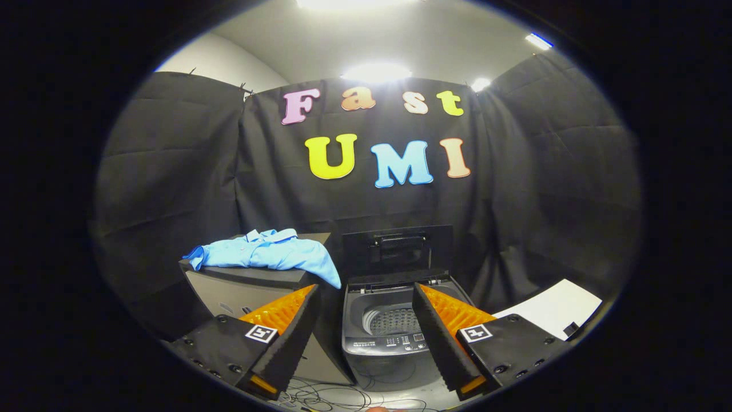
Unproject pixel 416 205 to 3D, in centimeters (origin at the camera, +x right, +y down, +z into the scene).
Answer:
(28.0, -6.4, 114.6)

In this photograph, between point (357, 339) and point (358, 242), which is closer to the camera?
point (357, 339)

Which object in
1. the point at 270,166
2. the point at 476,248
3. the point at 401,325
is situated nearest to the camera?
the point at 401,325

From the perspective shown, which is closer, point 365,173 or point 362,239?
point 362,239

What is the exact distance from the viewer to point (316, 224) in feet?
3.70

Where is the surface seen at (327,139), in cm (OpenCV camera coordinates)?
(-28.0, -54.8, 108.9)

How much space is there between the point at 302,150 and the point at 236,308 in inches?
42.36

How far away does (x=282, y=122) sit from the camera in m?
1.03

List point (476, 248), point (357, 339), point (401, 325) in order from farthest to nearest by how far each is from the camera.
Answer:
point (476, 248), point (401, 325), point (357, 339)

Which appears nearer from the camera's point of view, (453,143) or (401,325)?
(401,325)

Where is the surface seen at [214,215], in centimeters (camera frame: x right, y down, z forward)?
(-90.9, 0.9, 80.7)

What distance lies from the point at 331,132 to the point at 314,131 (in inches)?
4.55

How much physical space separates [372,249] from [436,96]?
131.6 cm

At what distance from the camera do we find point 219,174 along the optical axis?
0.83 meters

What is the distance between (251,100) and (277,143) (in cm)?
55.3

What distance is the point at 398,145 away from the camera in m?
1.11

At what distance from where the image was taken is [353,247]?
0.58 m

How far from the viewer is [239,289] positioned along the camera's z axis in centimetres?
28.5

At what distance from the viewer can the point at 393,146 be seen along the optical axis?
1.11 meters

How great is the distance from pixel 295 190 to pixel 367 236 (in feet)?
2.40

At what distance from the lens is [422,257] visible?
0.60 metres

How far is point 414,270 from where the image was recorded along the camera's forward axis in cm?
60.9

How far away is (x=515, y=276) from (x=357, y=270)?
1.11 meters
